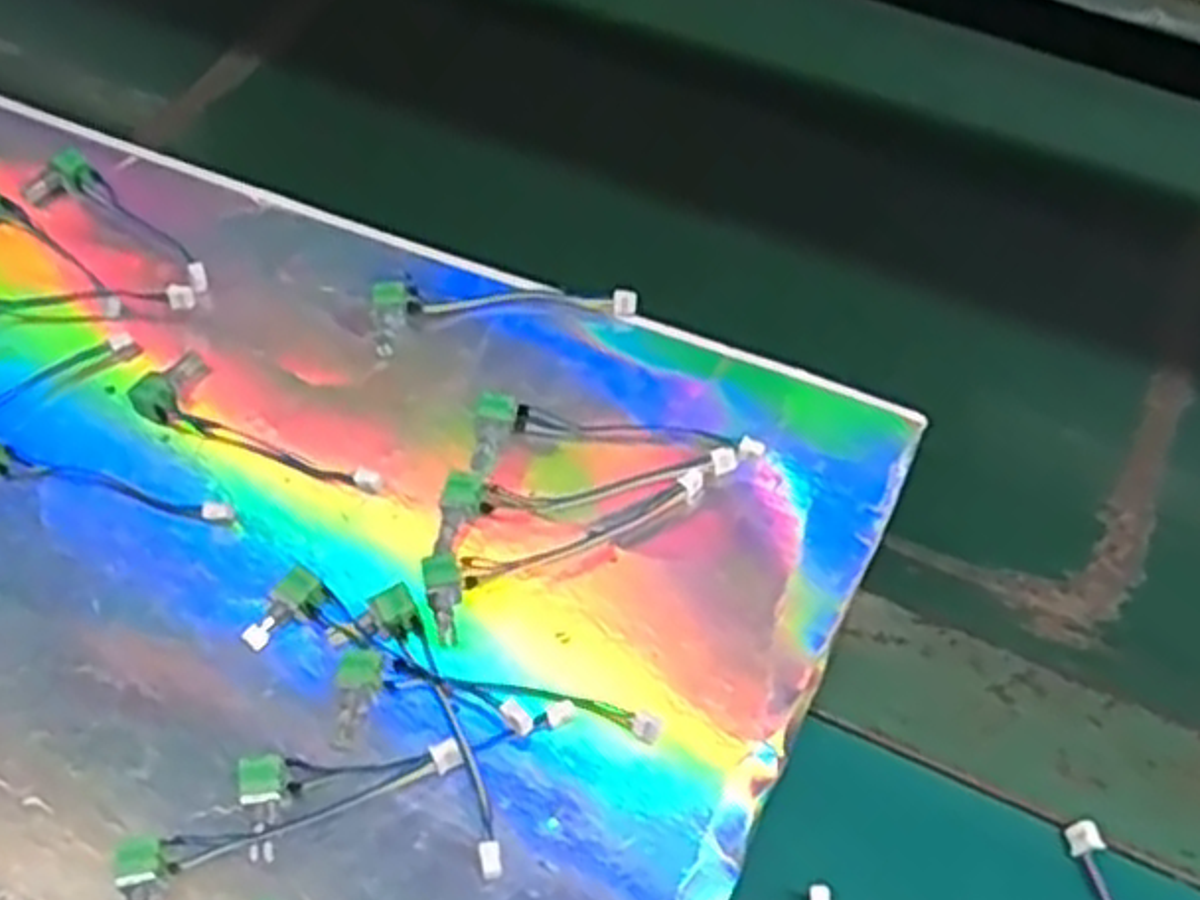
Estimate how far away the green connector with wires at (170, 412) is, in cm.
39.9
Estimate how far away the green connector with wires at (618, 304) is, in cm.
43.0
